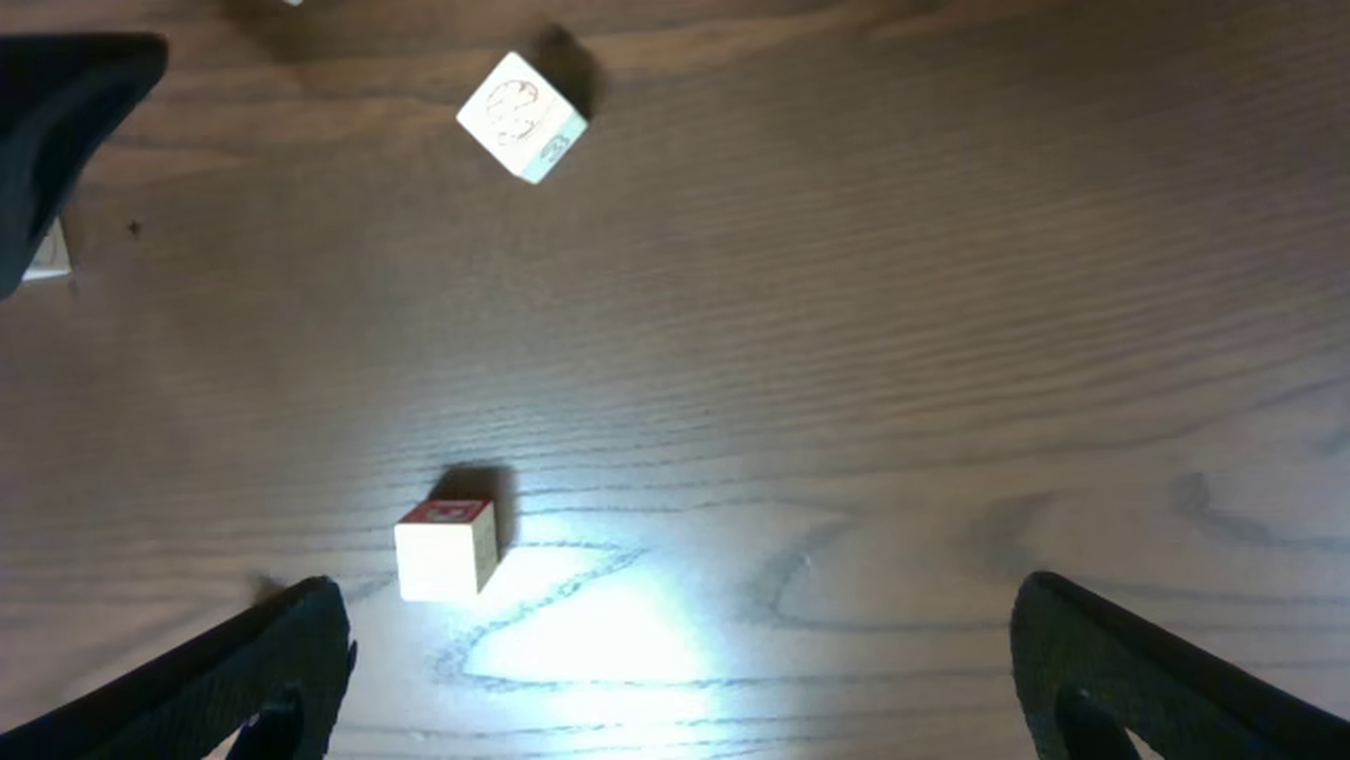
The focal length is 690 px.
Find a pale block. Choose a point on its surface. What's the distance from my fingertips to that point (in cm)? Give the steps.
Where the fingertips would meet: at (667, 628), depth ≈ 9.5 cm
Pale block: at (448, 528), depth ≈ 25.4 cm
Ahead = object depth - fingertip depth = 25.4 - 9.5 = 15.9 cm
Right of the fingertips ≈ -8.2 cm
Down from the fingertips ≈ 2.2 cm
Total distance = √(ahead² + right² + down²) = √(15.9² + (-8.2)² + 2.2²) = 18.0 cm
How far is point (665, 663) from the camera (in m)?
0.290
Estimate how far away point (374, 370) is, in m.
0.280
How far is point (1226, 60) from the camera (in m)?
0.243
